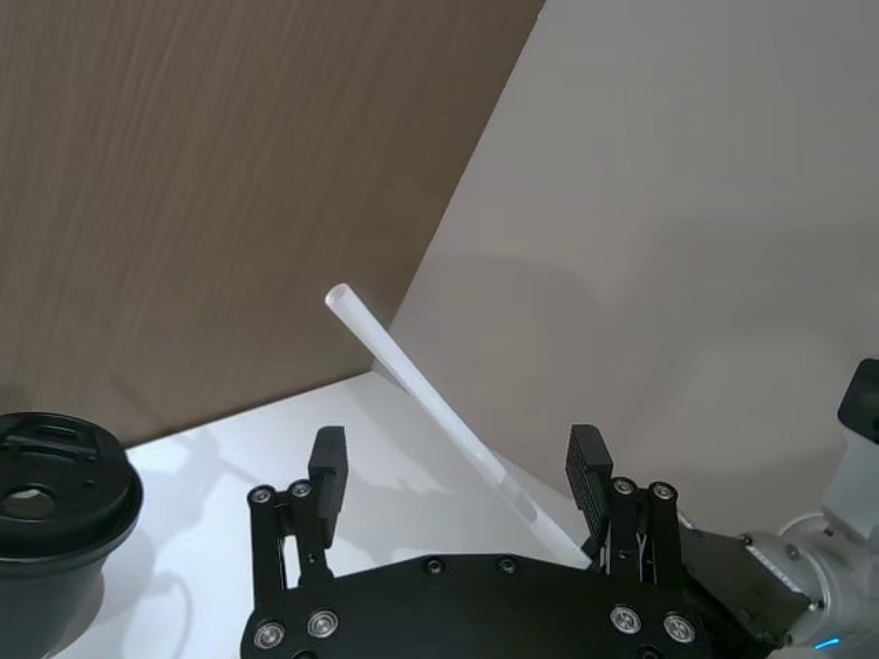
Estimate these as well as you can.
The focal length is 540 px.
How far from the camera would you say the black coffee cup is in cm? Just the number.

24

